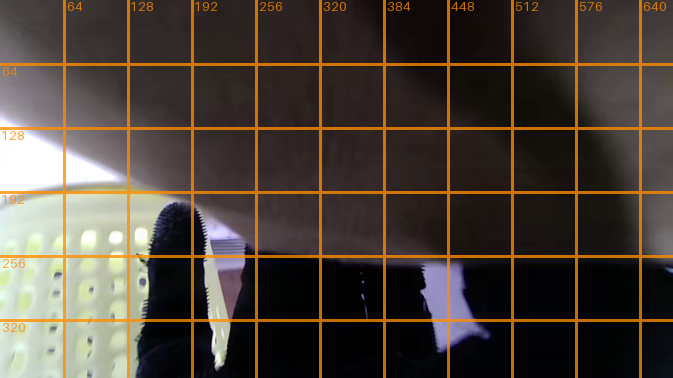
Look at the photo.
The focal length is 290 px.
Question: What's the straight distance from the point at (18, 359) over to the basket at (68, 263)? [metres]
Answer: around 0.059 metres

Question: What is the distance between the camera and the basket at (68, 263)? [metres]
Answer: around 0.194 metres

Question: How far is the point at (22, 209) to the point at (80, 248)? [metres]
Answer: around 0.058 metres

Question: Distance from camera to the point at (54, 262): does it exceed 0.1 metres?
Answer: yes

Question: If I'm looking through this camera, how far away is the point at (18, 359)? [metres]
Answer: around 0.168 metres

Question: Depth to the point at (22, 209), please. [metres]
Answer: around 0.207 metres

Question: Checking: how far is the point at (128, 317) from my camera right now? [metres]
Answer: around 0.195 metres

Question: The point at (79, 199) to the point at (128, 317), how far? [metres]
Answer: around 0.097 metres

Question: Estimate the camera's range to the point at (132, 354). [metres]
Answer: around 0.187 metres

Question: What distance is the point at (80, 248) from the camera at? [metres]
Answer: around 0.200 metres

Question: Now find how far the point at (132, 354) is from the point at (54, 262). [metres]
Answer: around 0.083 metres

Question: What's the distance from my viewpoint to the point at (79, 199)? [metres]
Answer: around 0.214 metres

